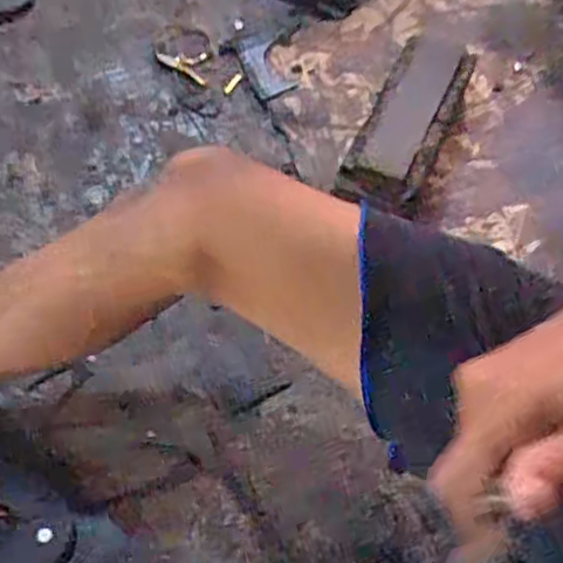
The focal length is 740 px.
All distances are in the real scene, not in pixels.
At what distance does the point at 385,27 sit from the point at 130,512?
2.050 feet

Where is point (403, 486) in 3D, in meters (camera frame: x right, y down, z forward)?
(0.111, 0.186, 0.663)

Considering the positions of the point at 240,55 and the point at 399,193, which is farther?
the point at 240,55

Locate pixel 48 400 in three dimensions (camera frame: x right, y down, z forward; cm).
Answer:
(-21.1, 10.8, 66.9)

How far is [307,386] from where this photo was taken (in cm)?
70.0

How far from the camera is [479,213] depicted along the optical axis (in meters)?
0.780

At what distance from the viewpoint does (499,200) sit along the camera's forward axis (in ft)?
2.589

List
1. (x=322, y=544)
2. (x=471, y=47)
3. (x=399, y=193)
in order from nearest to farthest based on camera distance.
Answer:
1. (x=322, y=544)
2. (x=399, y=193)
3. (x=471, y=47)

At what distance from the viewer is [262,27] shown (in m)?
0.895

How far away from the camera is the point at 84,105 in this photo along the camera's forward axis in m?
0.824

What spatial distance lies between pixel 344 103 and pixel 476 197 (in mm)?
191

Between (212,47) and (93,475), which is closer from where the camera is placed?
(93,475)

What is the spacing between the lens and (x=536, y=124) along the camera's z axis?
842mm

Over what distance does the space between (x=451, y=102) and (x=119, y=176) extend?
369 mm

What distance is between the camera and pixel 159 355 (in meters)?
0.694

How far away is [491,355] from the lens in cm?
37.9

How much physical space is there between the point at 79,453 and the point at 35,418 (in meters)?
0.050

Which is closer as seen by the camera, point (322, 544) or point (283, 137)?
point (322, 544)

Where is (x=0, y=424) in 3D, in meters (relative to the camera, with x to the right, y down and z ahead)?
(-0.247, 0.126, 0.652)

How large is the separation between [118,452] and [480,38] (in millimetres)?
619

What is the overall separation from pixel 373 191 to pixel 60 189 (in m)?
0.336

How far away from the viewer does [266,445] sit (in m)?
0.687

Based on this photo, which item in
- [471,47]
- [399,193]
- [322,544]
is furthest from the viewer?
[471,47]
